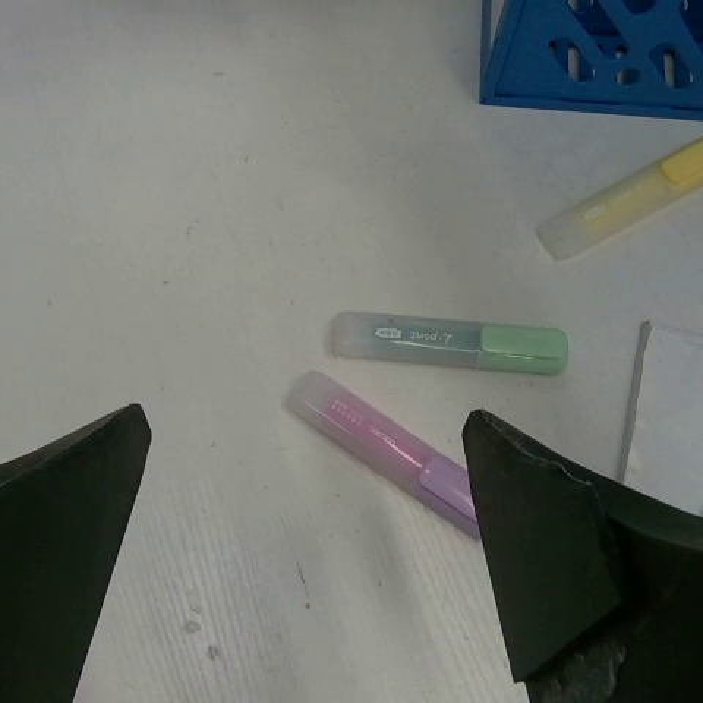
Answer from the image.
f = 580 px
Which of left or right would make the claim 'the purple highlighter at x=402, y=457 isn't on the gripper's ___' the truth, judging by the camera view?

left

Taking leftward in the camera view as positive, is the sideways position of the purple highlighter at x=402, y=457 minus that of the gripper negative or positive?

negative

